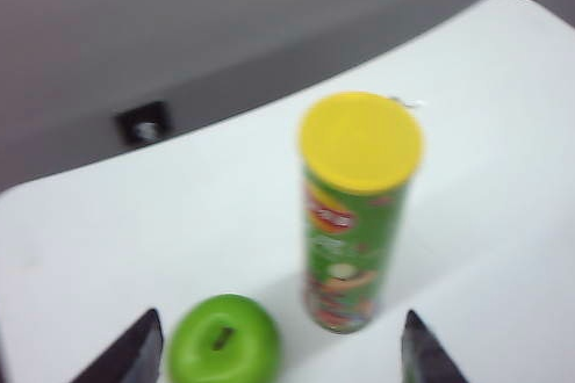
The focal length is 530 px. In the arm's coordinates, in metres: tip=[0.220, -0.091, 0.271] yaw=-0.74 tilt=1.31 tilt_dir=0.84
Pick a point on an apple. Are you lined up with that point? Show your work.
Apple: at (225, 376)
Where the gripper would land, going straight down: below the image
Error right in the image ≈ -0.065 m
Error up in the image ≈ 0.089 m
Image right, in the arm's axes = (cos(yaw), sin(yaw)) = (cos(-0.74), sin(-0.74)) = (0.738, -0.674)
Image up, in the arm's axes = (-sin(yaw), cos(yaw)) = (0.674, 0.738)
Move = error right × image right + error up × image up = -0.065 × (0.738, -0.674) + 0.089 × (0.674, 0.738) = (0.012, 0.109) m
New position = tip + move = (0.220, -0.091) + (0.012, 0.109) = (0.232, 0.018) m
Distance to move = √(0.012² + 0.109²) = 0.110 m
Lined up (within 0.02 m)? 0.110 ≥ 0.02, so no
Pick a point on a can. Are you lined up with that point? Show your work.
Can: at (351, 223)
Where the gripper would land, going straight down: below the image
Error right in the image ≈ 0.016 m
Error up in the image ≈ 0.124 m
Image right, in the arm's axes = (cos(yaw), sin(yaw)) = (cos(-0.74), sin(-0.74)) = (0.738, -0.674)
Image up, in the arm's axes = (-sin(yaw), cos(yaw)) = (0.674, 0.738)
Move = error right × image right + error up × image up = 0.016 × (0.738, -0.674) + 0.124 × (0.674, 0.738) = (0.095, 0.081) m
New position = tip + move = (0.220, -0.091) + (0.095, 0.081) = (0.315, -0.010) m
Distance to move = √(0.095² + 0.081²) = 0.125 m
Lined up (within 0.02 m)? 0.125 ≥ 0.02, so no
